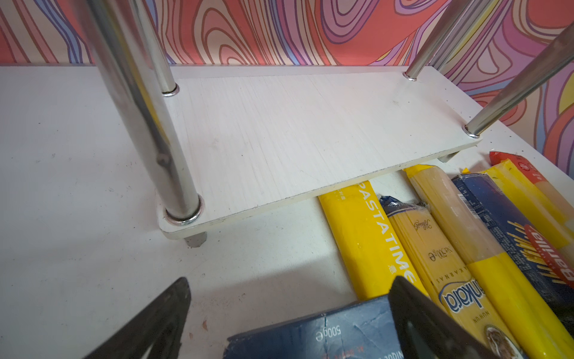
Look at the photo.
Q1. The distance from the gripper fingertips to the spaghetti box at x=353, y=331 is what in cm? Number only.
A1. 8.4

Q2. The distance from the gripper fingertips to the yellow plastic spaghetti bag at x=371, y=249 is what in cm? Number only.
A2. 16.8

